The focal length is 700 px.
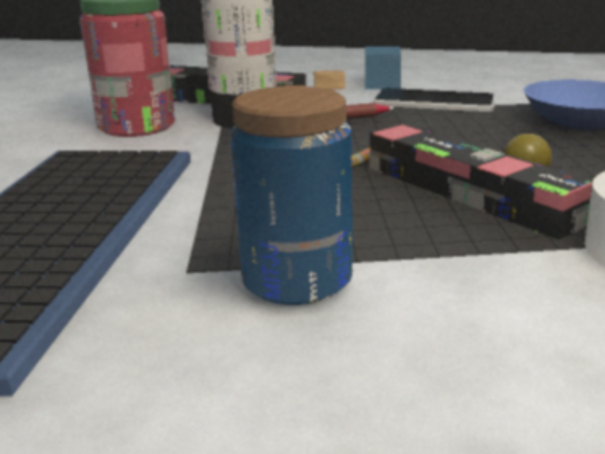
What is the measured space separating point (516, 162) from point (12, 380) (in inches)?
15.40

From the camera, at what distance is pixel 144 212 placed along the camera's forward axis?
0.566 m

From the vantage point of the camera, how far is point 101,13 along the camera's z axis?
73.1 centimetres

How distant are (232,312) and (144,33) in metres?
0.415

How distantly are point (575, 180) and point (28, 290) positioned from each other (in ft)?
1.271

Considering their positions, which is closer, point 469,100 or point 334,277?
point 334,277

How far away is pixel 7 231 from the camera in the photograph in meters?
0.525

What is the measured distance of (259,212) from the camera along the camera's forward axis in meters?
0.414

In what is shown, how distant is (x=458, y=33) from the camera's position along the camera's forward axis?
120.5cm

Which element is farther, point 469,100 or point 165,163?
point 469,100

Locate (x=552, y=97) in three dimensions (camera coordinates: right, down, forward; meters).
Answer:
(0.306, -0.159, 0.824)

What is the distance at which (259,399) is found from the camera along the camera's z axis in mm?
362

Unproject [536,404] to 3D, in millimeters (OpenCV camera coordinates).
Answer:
(117, 90, 343)

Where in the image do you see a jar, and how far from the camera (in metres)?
[128, 63], 0.748 metres

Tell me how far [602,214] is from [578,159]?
22.9 centimetres

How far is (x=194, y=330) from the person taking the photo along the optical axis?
0.424m

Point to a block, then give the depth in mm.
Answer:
(382, 67), 948 mm

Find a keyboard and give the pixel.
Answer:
[10,275]

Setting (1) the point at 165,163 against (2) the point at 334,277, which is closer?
(2) the point at 334,277

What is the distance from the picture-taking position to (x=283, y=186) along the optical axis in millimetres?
401
